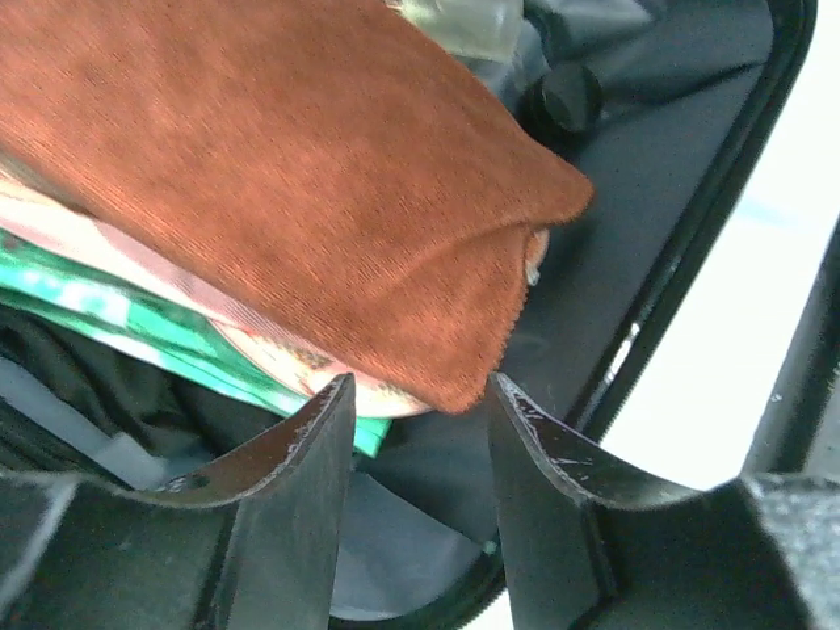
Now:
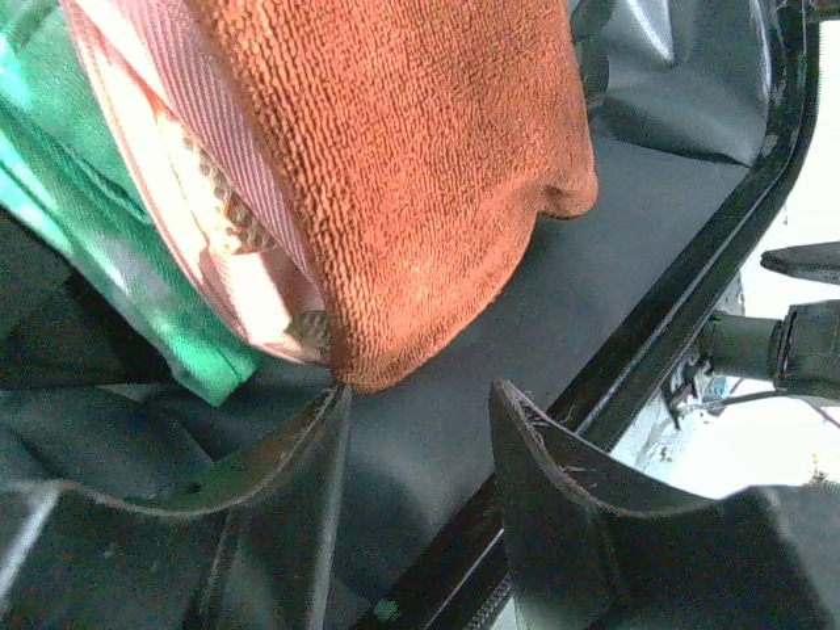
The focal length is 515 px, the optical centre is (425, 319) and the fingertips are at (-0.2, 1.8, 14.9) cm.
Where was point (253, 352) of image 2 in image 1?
[382, 420]
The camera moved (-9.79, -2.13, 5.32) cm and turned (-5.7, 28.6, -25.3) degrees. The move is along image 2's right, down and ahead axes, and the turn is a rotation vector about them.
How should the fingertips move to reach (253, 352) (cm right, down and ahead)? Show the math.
Same point in image 1: (382, 420)
Lens distortion: small
With the camera's turn undone = (382, 420) rotated by (5.7, -28.6, 25.3) degrees = (59, 286)
Parallax in x = 59 - 253 = -194 px
Pixels from centre = 59 - 425 = -366 px
Depth = (focal length * move right - pixels from centre * move ahead) / parallax = (515 * (-9.79) - (-366) * 5.32) / (-194) = (-5041.85 - (-1947.12)) / (-194) = -3094.73 / (-194) = 16.0 cm
Right of the camera = (x - centre x) * depth / focal length = (253 - 425) * 16.0 / 515 = -5.3 cm
Down from the camera = (y - centre y) * depth / focal length = (352 - 319) * 16.0 / 515 = 1.0 cm
Offset = (right, down, depth) - fingertips = (-5.3, 1.0, 16.0) - (-0.2, 1.8, 14.9) = (-5.1, -0.8, 1.1) cm
Between the fingers? no
